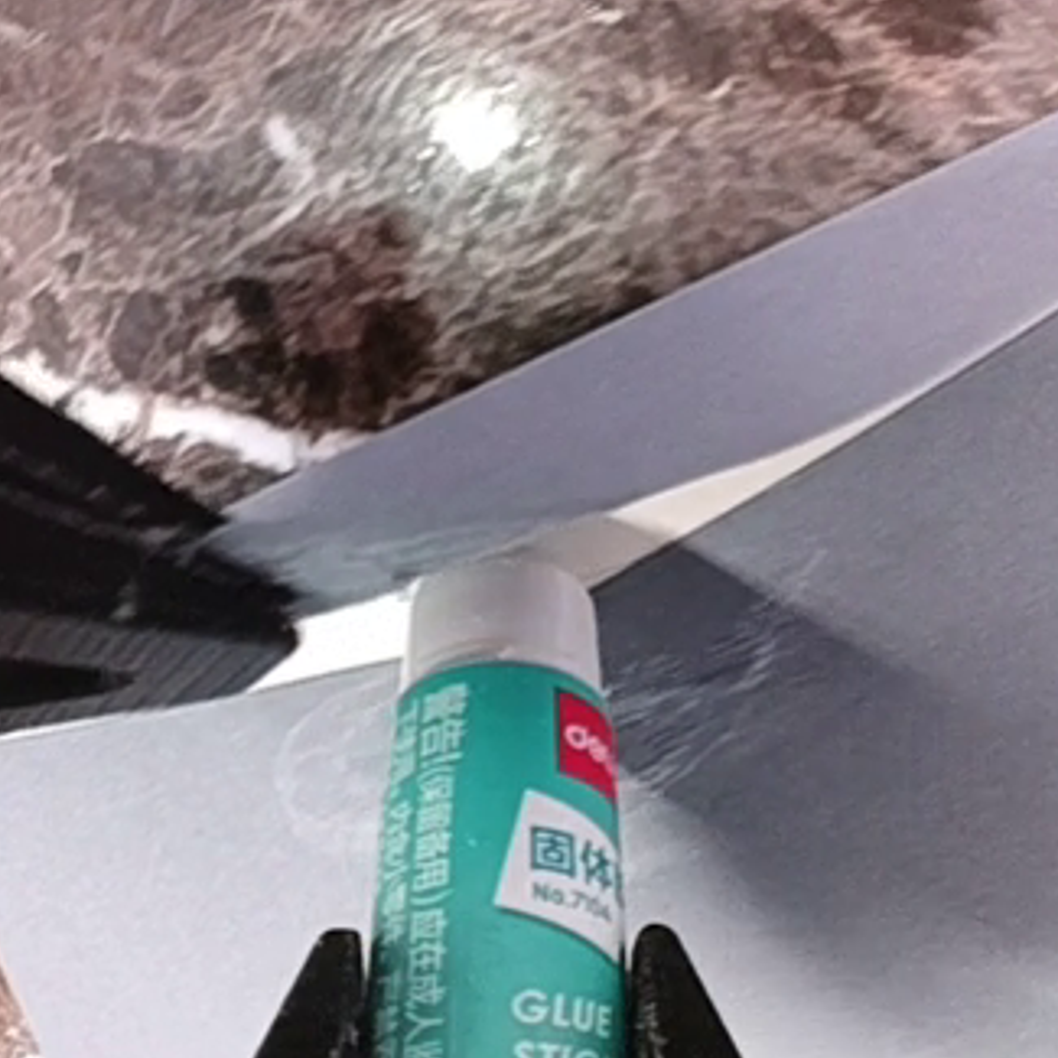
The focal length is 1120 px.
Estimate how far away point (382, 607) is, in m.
0.135
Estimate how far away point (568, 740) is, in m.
0.101
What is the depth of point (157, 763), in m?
0.149
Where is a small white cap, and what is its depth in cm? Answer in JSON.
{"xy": [496, 610], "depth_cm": 11.3}
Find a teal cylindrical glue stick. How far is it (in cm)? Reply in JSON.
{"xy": [496, 978], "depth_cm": 7.9}
